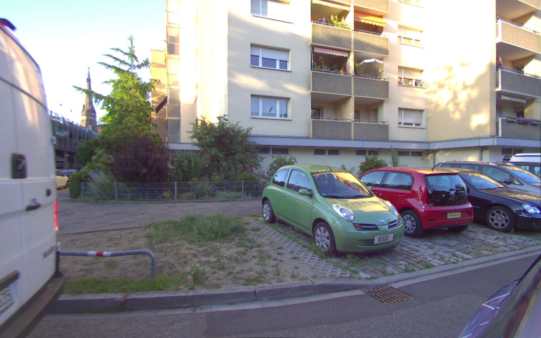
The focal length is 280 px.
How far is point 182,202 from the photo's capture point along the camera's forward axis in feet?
33.0

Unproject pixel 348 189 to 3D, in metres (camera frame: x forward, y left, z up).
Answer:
(5.80, -1.70, -0.47)

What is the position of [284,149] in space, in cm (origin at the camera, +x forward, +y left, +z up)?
(1632, -103, 89)

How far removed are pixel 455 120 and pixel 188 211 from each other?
1828 centimetres

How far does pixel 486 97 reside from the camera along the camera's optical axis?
1649 centimetres

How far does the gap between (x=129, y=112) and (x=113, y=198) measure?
19806mm

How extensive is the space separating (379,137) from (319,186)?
12.9 metres

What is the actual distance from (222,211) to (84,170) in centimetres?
801

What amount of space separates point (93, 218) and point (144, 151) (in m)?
3.57

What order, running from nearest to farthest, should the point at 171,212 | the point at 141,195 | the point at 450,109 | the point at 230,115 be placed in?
the point at 171,212
the point at 141,195
the point at 230,115
the point at 450,109

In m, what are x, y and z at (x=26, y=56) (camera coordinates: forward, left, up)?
(2.28, 1.96, 0.86)

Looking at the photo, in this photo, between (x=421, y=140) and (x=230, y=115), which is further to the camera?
(x=421, y=140)

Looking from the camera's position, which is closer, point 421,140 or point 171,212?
point 171,212

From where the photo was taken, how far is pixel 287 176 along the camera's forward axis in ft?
21.5

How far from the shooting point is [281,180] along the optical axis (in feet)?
23.2

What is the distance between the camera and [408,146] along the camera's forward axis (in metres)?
18.3

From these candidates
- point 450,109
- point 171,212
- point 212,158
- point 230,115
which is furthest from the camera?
point 450,109

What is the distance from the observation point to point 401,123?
19335 millimetres

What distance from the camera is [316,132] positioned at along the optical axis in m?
16.4

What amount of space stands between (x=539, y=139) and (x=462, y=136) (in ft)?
13.4

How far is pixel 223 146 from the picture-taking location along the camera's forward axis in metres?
13.7

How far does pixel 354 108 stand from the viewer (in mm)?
19707

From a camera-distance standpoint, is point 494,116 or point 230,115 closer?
point 230,115
